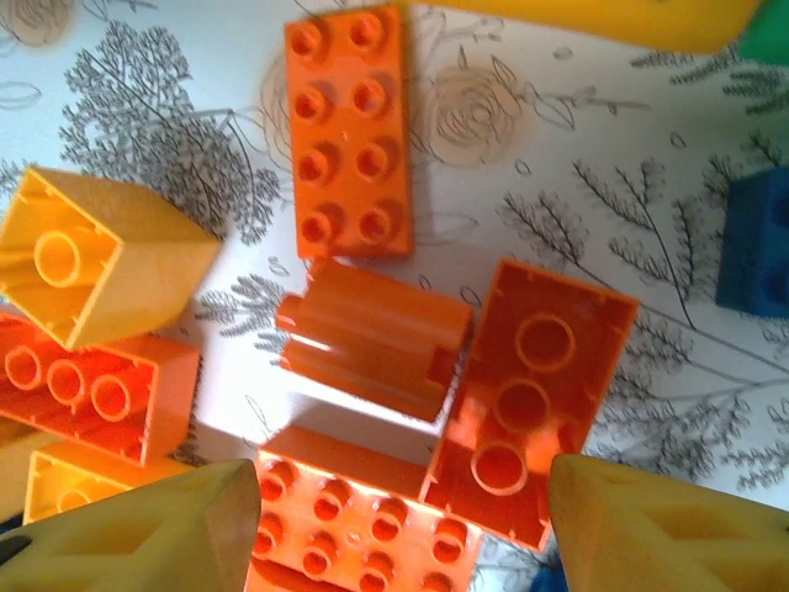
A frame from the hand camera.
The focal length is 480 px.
Forward gap along the tool axis between gripper tips and the blue lego at pixel (755, 258) in cm?
2.6 cm
what's the in-plane offset to the blue lego at pixel (755, 258) from the tool tip's line
Use cm.
7.6 cm to the right, then 3.6 cm up
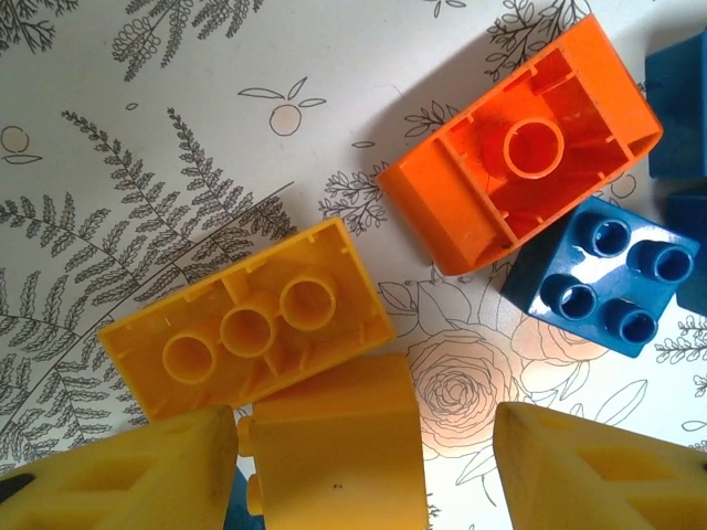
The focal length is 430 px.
Forward gap along the tool axis between gripper tips and the blue brick at pixel (600, 275) in cm?
2.1 cm
what's the in-plane offset to the blue brick at pixel (600, 275) from the tool tip's line
Use cm.
5.6 cm to the right, then 2.6 cm up
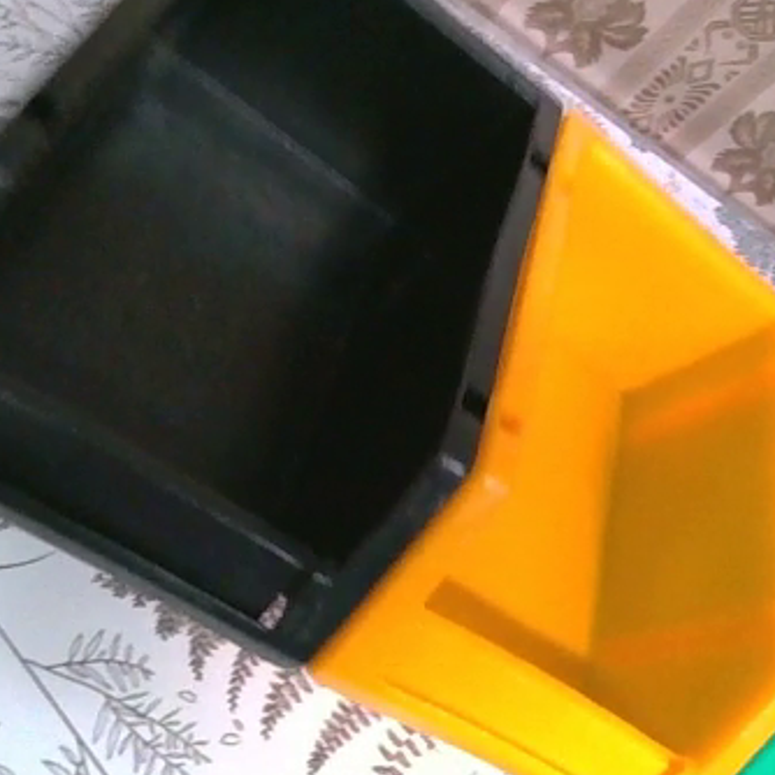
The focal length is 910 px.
Forward gap along the tool axis between gripper tips and the yellow bin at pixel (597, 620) in cm?
16.0 cm
